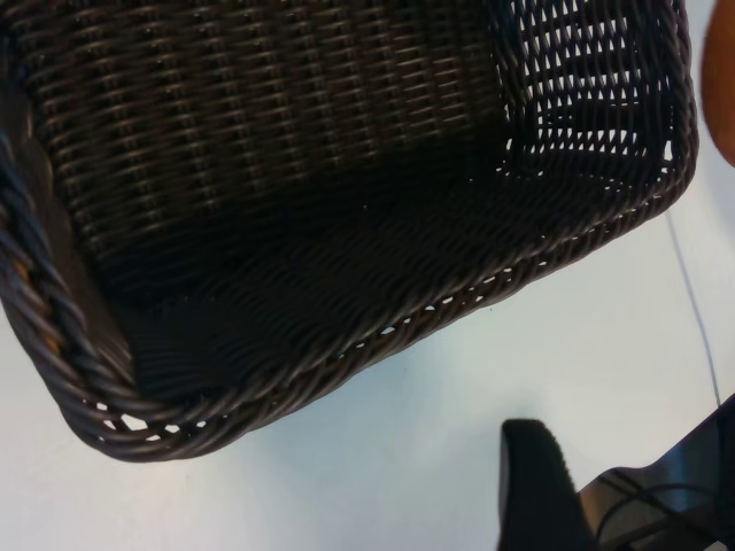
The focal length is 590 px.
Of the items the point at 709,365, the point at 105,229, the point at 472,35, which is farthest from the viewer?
the point at 709,365

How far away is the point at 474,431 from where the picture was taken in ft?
0.94

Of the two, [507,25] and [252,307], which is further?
[507,25]

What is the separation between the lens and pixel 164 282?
7.53 inches

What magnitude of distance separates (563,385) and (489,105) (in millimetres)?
160

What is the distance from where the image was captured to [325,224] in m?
0.22

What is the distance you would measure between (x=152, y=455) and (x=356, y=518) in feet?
0.45

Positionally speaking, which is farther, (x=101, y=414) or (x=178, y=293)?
(x=178, y=293)

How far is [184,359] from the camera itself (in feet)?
0.52

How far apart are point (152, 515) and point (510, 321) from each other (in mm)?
178

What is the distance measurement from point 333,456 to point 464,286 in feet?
0.34

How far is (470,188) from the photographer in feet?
0.81

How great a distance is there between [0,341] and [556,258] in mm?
170

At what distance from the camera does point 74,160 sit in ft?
0.57

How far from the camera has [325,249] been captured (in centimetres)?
21.3

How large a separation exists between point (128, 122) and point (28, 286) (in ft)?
0.25

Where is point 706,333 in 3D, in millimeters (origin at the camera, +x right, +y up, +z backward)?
(230, -51, -414)

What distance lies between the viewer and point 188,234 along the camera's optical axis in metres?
0.19

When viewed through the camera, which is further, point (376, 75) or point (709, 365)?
point (709, 365)

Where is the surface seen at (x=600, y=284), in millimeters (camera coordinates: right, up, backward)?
(126, -13, -333)

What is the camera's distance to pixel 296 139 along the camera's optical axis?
21.0 centimetres

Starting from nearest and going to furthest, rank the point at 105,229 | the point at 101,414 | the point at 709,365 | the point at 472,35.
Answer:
the point at 101,414 → the point at 105,229 → the point at 472,35 → the point at 709,365

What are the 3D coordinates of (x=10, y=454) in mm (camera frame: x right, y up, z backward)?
(-105, -56, -174)
